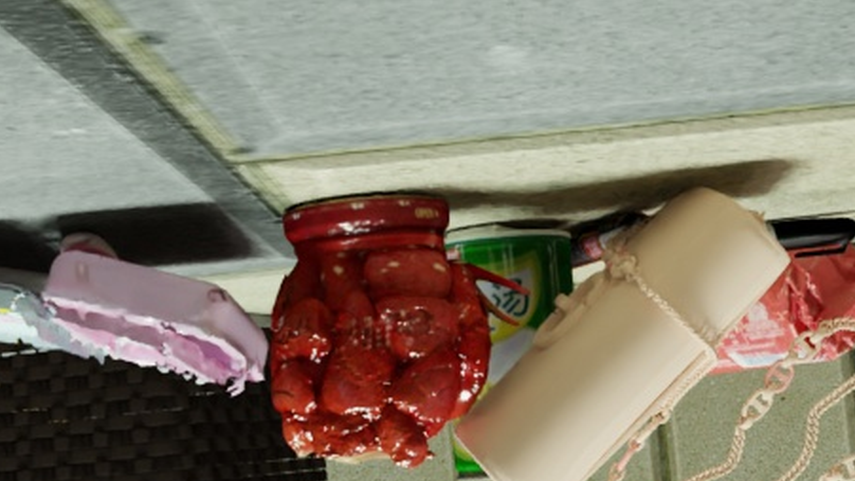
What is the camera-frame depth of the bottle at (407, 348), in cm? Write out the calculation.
Edge pixels: (402, 192), (402, 467)
True size parallel to the image plane ≈ 11.5 cm
Size in the image = 467 − 192 = 275 px
Focal length ≈ 1740 px
Depth = focal length × true size ÷ size in the image = 1740 × 11.5 ÷ 275 = 72.8 cm
